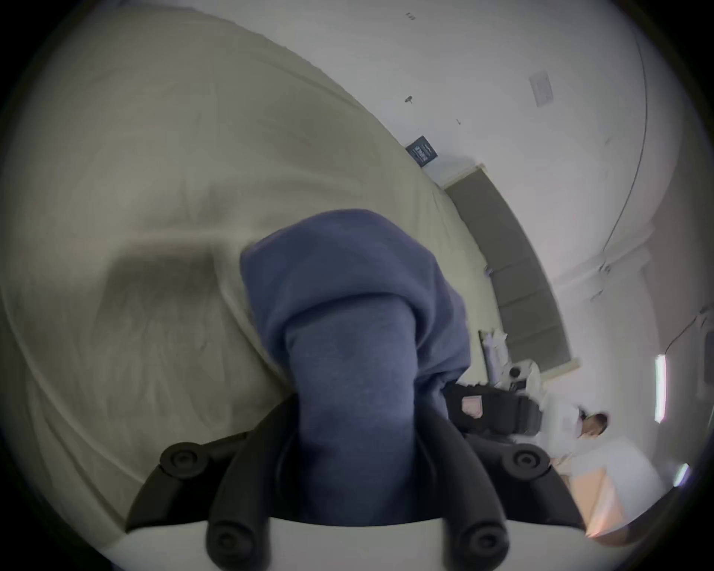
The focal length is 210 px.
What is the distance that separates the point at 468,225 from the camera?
1041 millimetres

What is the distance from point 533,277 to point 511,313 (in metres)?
0.207

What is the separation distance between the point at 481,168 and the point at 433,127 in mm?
415

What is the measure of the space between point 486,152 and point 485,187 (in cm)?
22.5

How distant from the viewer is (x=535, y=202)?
1.149 m

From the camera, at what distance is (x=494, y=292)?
2.761 ft

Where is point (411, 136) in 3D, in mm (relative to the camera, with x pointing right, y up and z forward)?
(278, 762, 877)

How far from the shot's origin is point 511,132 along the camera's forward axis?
74.3 cm

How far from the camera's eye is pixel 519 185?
105.6 cm

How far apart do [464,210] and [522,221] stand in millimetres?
795

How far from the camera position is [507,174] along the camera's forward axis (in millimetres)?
1006

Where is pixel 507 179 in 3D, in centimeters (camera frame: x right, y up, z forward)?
(97.7, 69.8, 103.5)

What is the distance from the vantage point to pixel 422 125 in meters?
0.813

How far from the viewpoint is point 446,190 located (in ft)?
3.947

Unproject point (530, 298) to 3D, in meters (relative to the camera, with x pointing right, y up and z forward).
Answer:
(0.755, -0.054, 0.719)

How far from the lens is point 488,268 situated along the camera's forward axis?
0.893m

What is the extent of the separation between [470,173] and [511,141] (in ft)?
1.118
